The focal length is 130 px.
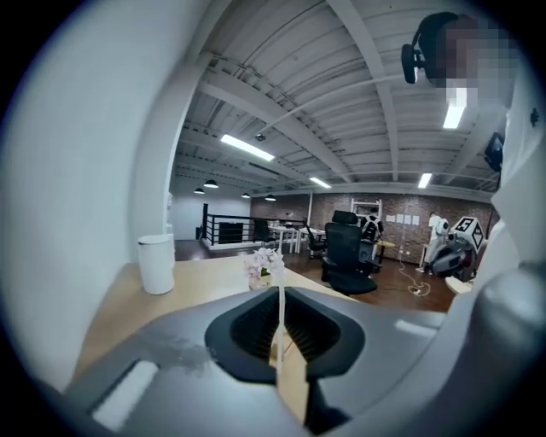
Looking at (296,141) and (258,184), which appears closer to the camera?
(296,141)

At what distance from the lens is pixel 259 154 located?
2.409 meters

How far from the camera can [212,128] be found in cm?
230.7

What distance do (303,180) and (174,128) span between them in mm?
4182

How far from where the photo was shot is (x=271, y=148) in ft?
9.844

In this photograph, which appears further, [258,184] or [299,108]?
[258,184]

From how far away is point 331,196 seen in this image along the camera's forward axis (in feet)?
14.086

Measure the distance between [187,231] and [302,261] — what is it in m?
3.947

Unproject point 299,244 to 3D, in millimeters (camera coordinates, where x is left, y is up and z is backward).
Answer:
(-687, -672, -3514)

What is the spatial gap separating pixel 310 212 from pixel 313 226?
1.829ft

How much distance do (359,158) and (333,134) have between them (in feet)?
3.648

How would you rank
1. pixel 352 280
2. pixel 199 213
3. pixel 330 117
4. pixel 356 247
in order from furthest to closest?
1. pixel 199 213
2. pixel 330 117
3. pixel 356 247
4. pixel 352 280

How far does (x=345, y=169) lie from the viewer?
130.36 inches

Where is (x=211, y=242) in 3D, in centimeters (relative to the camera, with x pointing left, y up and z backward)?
(164.5, -57.5, -308.2)

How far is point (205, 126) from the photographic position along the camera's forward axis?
2.213m

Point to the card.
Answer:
(281,300)

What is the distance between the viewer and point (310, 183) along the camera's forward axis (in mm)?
4640

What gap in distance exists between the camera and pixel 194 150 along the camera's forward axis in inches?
123.19
